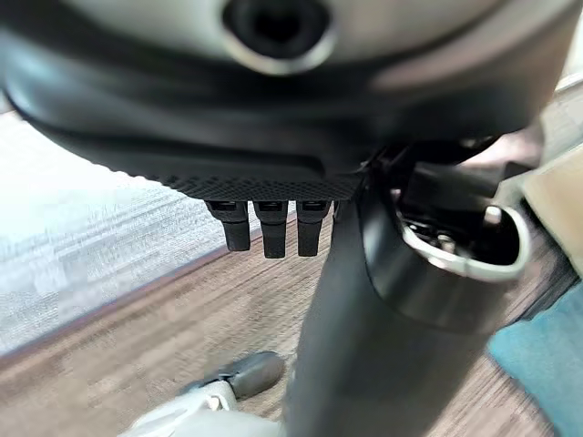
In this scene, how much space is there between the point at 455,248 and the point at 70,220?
78.4cm

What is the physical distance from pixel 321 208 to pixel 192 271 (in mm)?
540

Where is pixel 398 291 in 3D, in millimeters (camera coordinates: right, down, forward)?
(21, 14, 62)

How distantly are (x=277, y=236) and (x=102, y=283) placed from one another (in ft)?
1.859

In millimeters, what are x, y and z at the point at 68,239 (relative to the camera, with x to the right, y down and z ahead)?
(-513, 23, 600)

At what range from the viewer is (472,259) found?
6.1 centimetres

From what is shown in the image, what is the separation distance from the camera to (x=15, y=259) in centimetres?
57.1

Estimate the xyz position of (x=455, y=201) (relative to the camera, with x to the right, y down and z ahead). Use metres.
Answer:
(0.036, -0.007, 0.066)

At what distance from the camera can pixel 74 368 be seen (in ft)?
1.708

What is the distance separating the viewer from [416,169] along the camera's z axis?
0.209ft

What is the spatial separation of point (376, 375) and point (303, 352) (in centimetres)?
3.0

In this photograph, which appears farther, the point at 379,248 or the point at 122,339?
the point at 122,339

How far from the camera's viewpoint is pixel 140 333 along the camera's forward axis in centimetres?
54.4

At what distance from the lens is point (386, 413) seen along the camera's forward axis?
78 mm

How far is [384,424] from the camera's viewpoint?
0.264ft

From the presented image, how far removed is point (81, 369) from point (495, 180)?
71.0 centimetres

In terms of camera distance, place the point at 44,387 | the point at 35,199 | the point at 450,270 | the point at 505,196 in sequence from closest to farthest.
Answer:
1. the point at 450,270
2. the point at 44,387
3. the point at 35,199
4. the point at 505,196

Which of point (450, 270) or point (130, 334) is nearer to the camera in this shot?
point (450, 270)

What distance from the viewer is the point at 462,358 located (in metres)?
0.069

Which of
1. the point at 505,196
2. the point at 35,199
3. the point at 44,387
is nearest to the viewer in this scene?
the point at 44,387

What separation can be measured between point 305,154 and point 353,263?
0.098ft

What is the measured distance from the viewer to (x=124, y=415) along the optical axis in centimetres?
50.6
